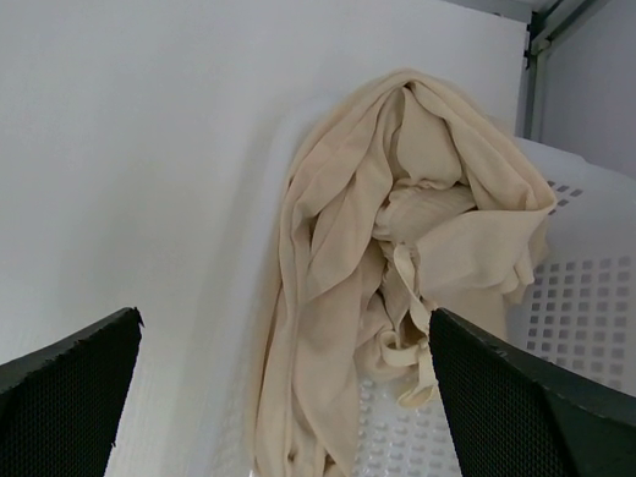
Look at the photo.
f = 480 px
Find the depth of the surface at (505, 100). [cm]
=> 44.9 cm.
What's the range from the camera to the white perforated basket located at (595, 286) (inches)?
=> 13.7 in.
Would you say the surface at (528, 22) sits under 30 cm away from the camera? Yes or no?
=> No.
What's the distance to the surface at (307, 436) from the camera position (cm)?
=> 31.4 cm.
